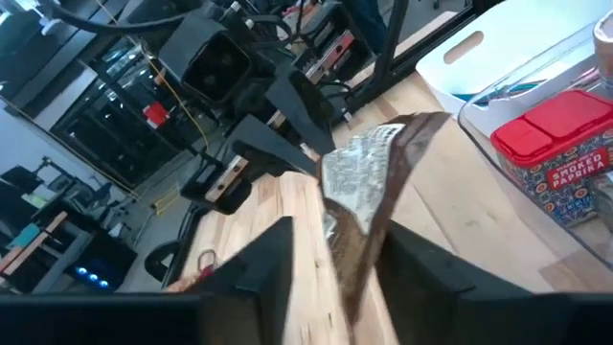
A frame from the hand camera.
Q1. Going by depth from the camera, is point (156, 144) the nearer one relative to point (108, 272)?
A1. no

Q2. Going by depth from the camera, is point (390, 230) the nearer one relative to point (66, 124)?
A2. yes

Q3. Going by depth from the camera, is point (66, 89) the nearer one relative to point (53, 291)?
A3. no

Q4. how far is point (53, 291) from point (156, 144) in real life
I need it in cm.
A4. 253 centimetres

Q5. What's the distance to point (350, 185) from the camera position? I need it in cm.
A5. 11 centimetres

Q6. Could you tell me how far apart point (66, 124) and point (350, 185) really are? I need it in cm.
A6. 575 centimetres

